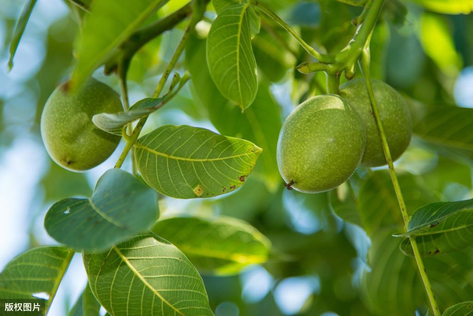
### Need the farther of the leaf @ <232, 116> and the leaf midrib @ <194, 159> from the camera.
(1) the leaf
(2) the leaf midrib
1

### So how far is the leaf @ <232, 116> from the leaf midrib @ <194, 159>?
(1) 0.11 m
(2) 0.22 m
1

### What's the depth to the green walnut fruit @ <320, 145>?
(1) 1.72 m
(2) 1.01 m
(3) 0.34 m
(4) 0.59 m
3

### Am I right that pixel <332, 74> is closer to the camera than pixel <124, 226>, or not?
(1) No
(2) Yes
1

